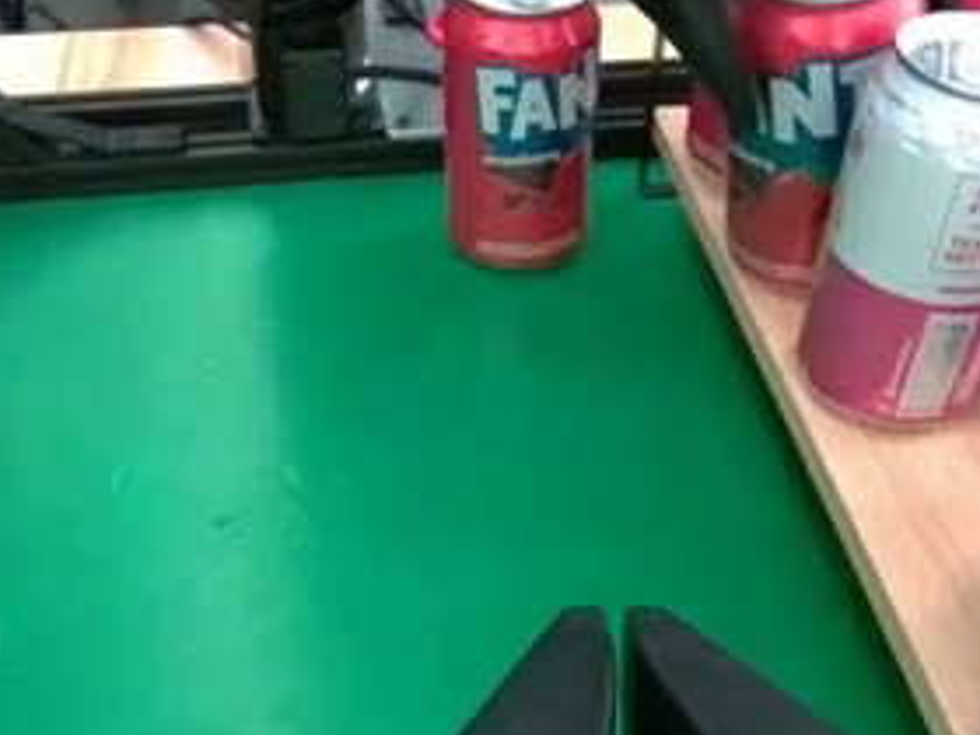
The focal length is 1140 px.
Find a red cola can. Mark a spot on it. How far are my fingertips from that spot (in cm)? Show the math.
Where the fingertips would meet: pixel (634, 663), depth ≈ 10.9 cm
Red cola can: pixel (519, 12), depth ≈ 43.9 cm
Ahead = object depth − fingertip depth = 43.9 − 10.9 = 33.0 cm
Right of the fingertips ≈ -1.2 cm
Down from the fingertips ≈ -19.5 cm
Straight-line distance = √(ahead² + right² + down²) = √(33.0² + (-1.2)² + (-19.5)²) = 38.3 cm
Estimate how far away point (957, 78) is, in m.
0.311
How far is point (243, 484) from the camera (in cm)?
42.1
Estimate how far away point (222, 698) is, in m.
0.357
